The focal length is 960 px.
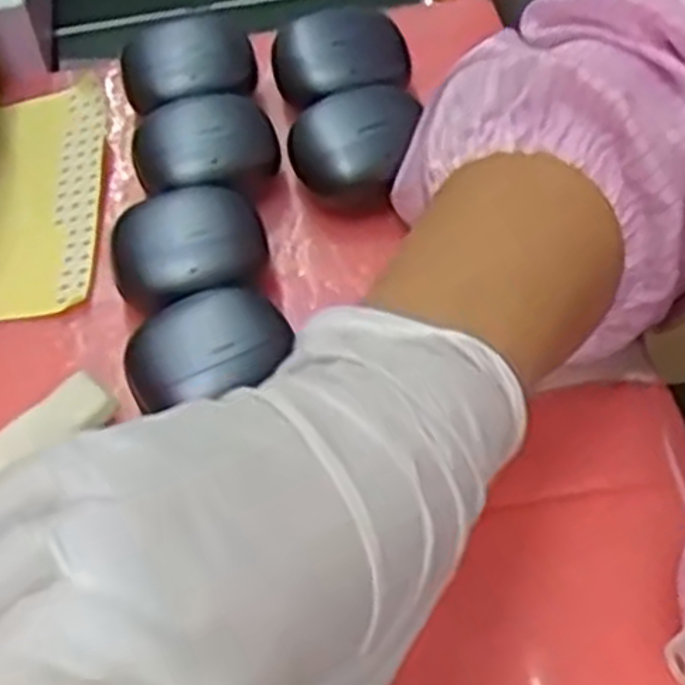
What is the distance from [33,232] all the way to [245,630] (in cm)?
26.8

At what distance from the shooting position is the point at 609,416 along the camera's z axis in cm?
34.1

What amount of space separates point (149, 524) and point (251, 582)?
23 mm

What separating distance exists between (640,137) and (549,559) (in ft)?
0.41

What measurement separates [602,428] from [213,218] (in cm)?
15.6

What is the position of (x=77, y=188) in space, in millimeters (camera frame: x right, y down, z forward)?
(-109, -63, 396)

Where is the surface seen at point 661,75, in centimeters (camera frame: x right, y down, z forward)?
(9.8, -8.1, 30.9)

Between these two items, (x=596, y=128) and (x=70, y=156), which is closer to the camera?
(x=596, y=128)

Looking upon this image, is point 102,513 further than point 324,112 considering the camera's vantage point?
No

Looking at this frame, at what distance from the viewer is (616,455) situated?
327 millimetres

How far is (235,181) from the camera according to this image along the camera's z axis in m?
0.38

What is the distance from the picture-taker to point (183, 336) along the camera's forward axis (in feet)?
1.05

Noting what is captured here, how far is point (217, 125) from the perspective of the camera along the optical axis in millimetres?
377

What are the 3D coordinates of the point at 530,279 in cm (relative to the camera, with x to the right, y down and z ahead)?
(5.4, -1.8, 28.4)

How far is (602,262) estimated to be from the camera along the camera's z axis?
0.28m

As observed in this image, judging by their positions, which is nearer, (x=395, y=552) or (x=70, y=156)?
(x=395, y=552)

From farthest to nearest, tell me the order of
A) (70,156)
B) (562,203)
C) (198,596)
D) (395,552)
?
(70,156) → (562,203) → (395,552) → (198,596)

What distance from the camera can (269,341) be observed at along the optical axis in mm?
316

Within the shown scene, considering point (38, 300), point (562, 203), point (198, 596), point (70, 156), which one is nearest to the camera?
point (198, 596)

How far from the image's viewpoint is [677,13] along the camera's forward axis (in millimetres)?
300

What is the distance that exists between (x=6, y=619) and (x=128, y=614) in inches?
0.93

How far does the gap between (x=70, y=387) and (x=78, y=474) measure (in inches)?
5.73

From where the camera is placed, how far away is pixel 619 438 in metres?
0.33
